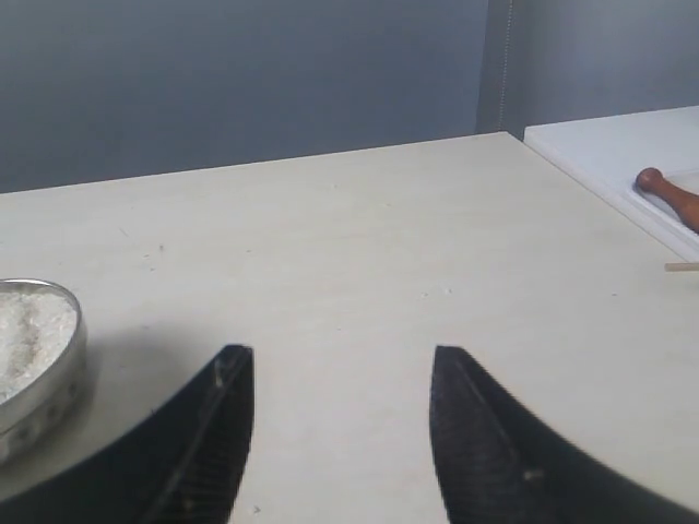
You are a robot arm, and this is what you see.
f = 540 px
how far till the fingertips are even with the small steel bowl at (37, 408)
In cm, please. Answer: 14.1cm
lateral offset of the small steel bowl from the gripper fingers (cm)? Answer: 16.4cm to the left
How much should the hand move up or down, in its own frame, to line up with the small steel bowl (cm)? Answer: 11.5cm down
